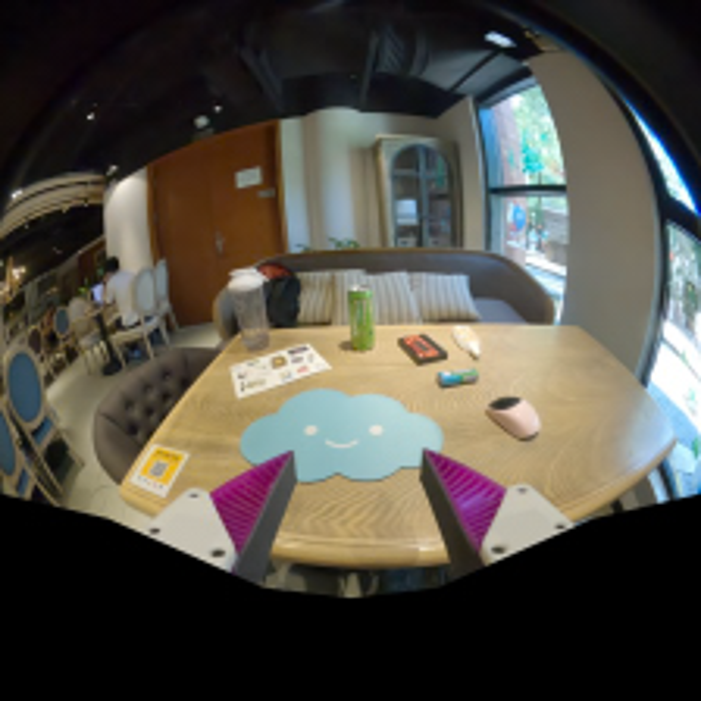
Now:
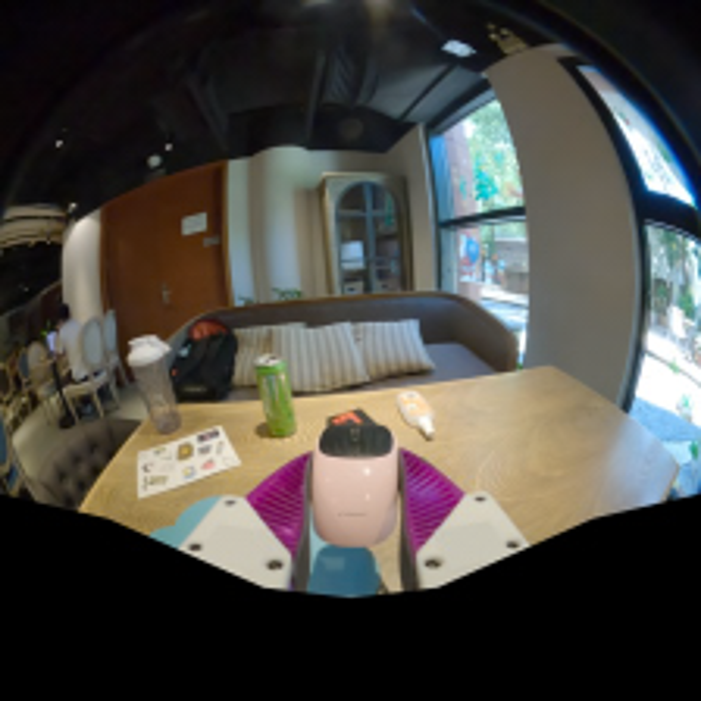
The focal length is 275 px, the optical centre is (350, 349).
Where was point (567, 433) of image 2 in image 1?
[582, 375]
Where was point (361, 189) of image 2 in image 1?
[414, 151]
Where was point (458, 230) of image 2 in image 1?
[507, 196]
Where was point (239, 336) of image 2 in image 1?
[302, 279]
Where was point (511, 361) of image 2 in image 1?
[547, 321]
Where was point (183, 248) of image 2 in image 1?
[236, 200]
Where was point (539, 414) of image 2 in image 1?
[562, 357]
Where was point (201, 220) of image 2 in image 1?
[255, 174]
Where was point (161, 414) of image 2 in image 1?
[253, 335]
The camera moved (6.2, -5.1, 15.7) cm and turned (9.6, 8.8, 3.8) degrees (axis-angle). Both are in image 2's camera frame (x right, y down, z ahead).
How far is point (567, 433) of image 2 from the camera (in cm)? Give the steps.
In image 1: (582, 375)
Lens distortion: too large to triangulate
Depth ≈ 38.9 cm
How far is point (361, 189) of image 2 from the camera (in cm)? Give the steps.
In image 1: (414, 151)
Lens distortion: too large to triangulate
Depth ≈ 238.2 cm
